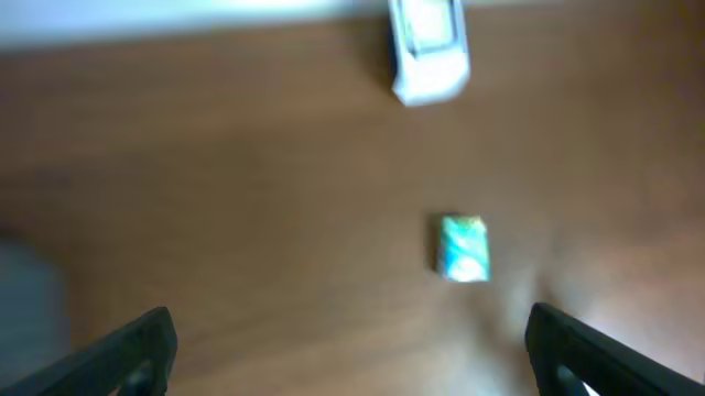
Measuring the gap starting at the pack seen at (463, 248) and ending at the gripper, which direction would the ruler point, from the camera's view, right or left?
Left
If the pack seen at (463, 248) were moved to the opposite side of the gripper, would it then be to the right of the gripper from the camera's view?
No
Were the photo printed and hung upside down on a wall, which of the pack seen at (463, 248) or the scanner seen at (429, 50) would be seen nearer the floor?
The scanner
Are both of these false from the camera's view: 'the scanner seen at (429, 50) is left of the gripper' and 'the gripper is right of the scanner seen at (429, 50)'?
Yes
